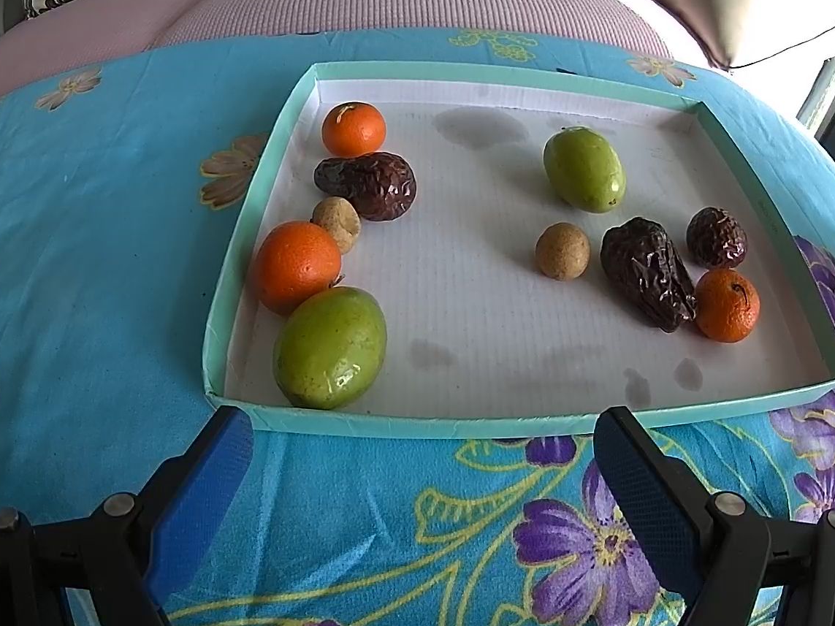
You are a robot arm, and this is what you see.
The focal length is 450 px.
### If the photo were rotated 90 degrees counterclockwise, would the dark wrinkled date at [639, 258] appear below or above the small orange at [355, 126]?
Above

### With the camera looking straight north, which compass direction, east or west, leads from the small orange at [355, 126] toward the dark wrinkled date?
East

### If y grows downward from the top of the photo, does the dark wrinkled date have a bigger y than the small orange at [355, 126]?
Yes

### Picture a shutter sliding up over the image from the bottom. Which gets covered first: the dark wrinkled date or the small orange at [355, 126]?
The dark wrinkled date

